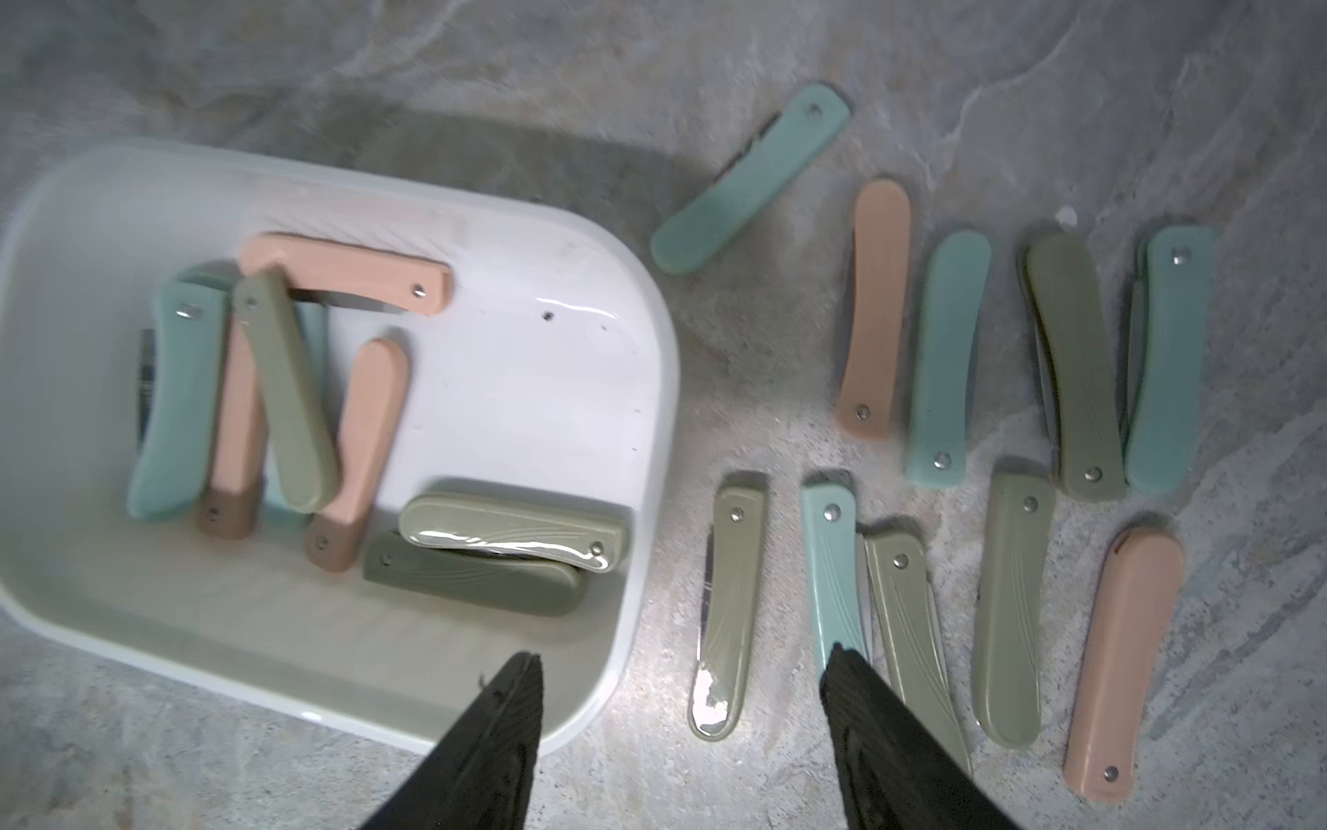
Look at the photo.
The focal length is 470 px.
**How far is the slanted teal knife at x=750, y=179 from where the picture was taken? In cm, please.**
The slanted teal knife at x=750, y=179 sits about 19.8 cm away.

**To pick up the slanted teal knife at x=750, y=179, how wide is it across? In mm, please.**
Probably around 23 mm.

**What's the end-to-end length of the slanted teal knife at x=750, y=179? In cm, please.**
I'd guess 10.0 cm.

